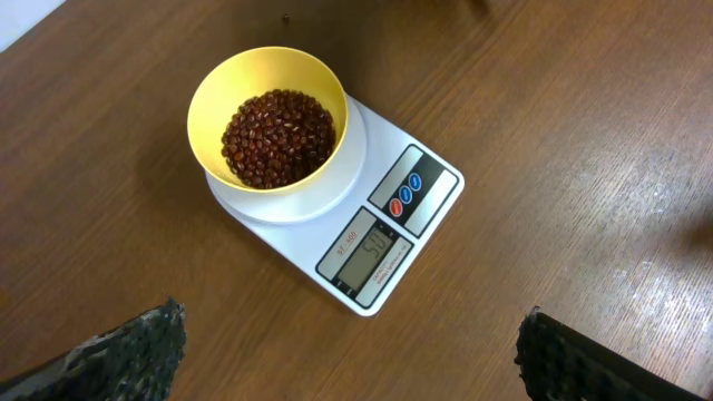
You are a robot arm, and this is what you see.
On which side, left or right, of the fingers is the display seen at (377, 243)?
right
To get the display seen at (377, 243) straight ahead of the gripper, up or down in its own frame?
down
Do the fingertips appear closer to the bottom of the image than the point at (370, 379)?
no
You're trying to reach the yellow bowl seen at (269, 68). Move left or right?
left
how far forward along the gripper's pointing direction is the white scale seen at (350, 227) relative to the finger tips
19.5 cm
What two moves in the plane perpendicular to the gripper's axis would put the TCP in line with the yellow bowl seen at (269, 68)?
7.3 cm left and 3.9 cm up
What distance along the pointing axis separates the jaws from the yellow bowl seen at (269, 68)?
24.5 cm
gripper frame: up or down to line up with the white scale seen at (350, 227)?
down
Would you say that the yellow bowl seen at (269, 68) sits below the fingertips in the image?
no
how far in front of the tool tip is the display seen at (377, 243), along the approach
18.9 cm
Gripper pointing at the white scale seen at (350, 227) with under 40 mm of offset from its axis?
no
